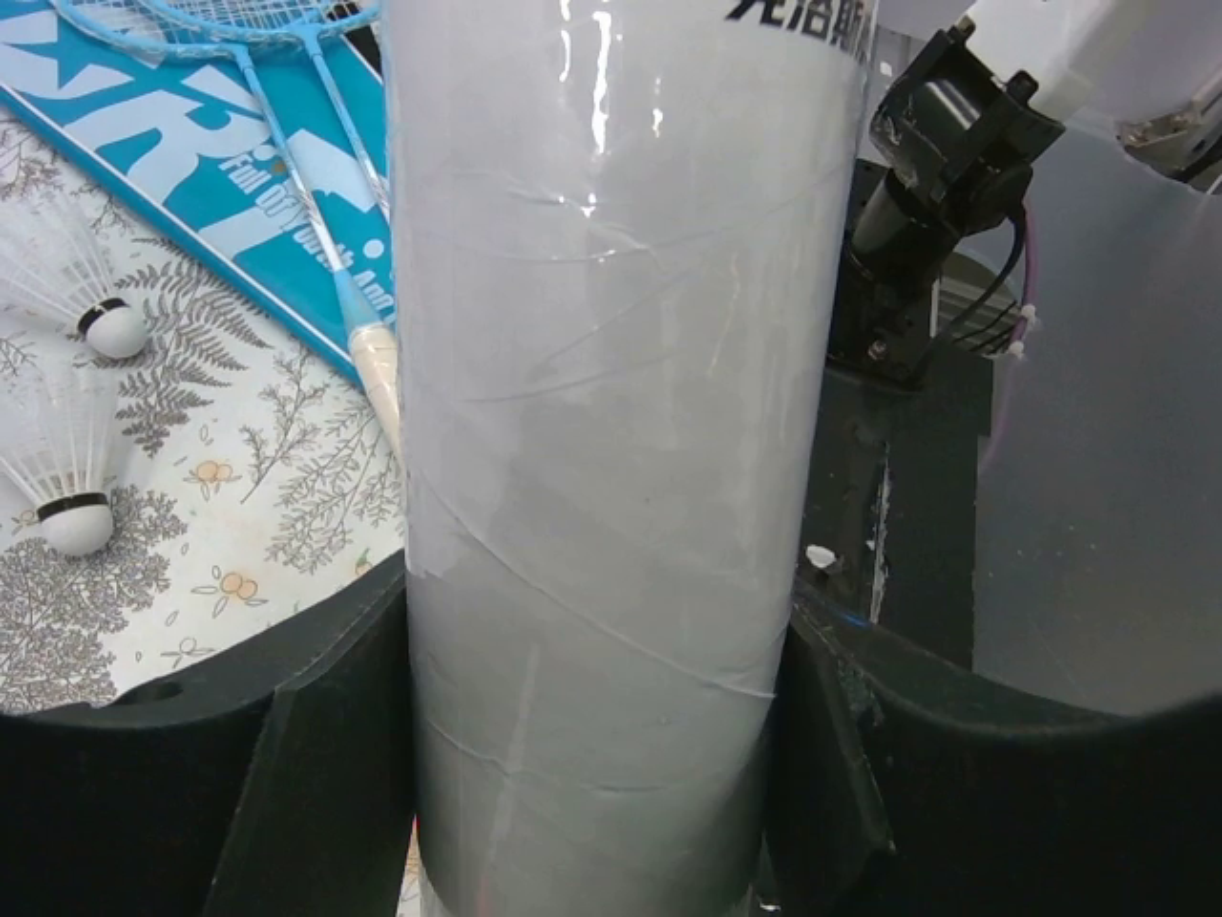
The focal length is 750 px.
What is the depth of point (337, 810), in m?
0.083
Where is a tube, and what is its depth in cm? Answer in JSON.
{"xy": [611, 383], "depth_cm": 7.6}
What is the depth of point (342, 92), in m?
0.474
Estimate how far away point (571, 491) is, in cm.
8.0
